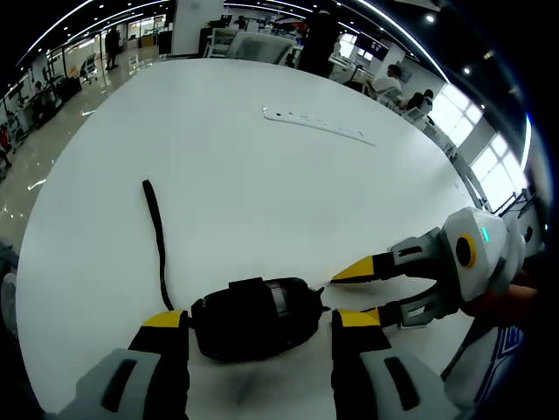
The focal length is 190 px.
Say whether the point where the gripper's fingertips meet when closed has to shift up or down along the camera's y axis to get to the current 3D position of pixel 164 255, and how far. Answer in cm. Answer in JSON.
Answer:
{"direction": "up", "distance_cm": 2.5}

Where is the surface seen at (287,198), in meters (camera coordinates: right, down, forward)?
(0.025, -0.030, 0.231)

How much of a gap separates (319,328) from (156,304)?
16.2 centimetres

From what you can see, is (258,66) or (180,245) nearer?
(180,245)

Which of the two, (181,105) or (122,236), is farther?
(181,105)

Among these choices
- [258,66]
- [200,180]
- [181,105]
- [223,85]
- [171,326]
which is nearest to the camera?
[171,326]

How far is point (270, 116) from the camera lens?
32.2cm

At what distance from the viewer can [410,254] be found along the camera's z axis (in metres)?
0.145

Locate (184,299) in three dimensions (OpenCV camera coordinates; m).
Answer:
(-0.077, 0.072, 0.149)

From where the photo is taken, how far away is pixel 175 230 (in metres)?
0.178

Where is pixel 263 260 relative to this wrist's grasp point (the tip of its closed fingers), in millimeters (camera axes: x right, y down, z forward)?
(-8, -20, 70)

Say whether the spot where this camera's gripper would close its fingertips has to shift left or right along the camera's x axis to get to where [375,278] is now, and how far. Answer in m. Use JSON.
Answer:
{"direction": "right", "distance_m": 0.104}

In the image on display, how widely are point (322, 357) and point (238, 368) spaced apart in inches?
3.33

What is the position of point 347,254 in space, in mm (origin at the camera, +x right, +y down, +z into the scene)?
(98, 39, 211)

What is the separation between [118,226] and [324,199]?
26.5 cm

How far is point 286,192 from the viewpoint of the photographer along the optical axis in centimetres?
23.5

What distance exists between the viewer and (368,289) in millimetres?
194

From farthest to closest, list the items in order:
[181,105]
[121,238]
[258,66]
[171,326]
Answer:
[258,66]
[181,105]
[121,238]
[171,326]

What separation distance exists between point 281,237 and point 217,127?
0.214 m

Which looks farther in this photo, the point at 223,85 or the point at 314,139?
the point at 223,85

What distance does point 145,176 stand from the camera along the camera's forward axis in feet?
0.656

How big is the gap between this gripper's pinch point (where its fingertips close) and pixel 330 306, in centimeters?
9.3

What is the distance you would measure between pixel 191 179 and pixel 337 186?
0.207 meters

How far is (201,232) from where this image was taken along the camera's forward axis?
18.5cm

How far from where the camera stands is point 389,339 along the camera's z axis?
0.164 m

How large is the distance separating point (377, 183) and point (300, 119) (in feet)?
0.670

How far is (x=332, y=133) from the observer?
348 mm
